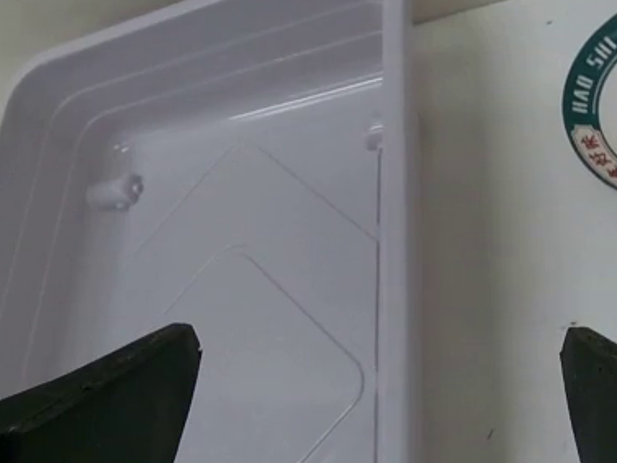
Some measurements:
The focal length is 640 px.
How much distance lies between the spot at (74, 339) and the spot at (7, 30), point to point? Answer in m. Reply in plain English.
Straight-line distance, the spot at (74, 339) to the spot at (7, 30): 0.293 meters.
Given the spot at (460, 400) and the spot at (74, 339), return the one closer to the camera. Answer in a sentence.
Looking at the spot at (460, 400) and the spot at (74, 339), what sits nearer the lens is the spot at (460, 400).
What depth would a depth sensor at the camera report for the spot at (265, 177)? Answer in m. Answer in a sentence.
From the viewpoint of this photo, the spot at (265, 177) is 0.569 meters away.
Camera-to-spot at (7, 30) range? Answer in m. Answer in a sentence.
The depth at the spot at (7, 30) is 0.643 meters.
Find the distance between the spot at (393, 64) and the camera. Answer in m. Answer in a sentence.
Looking through the camera, the spot at (393, 64) is about 0.405 meters away.
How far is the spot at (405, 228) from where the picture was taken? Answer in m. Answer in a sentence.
The spot at (405, 228) lies at roughly 0.354 meters from the camera.
